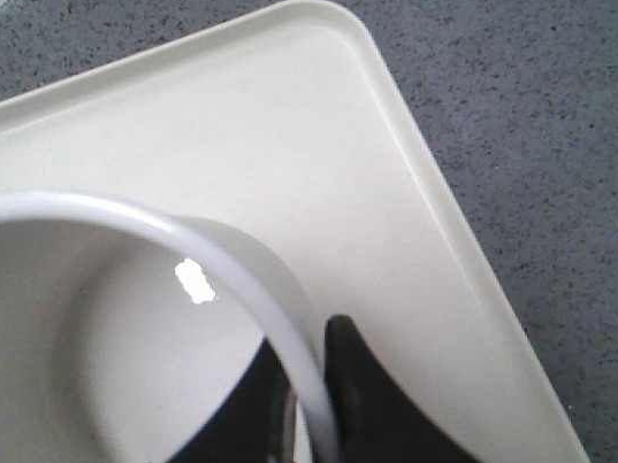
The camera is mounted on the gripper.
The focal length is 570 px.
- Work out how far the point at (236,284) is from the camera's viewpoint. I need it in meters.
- roughly 0.088 meters
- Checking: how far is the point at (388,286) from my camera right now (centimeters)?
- roughly 26.5 centimeters
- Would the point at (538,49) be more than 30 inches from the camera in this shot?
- no
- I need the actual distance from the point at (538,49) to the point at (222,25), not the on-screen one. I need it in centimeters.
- roughly 16.3 centimeters
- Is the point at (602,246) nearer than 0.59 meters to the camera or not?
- yes
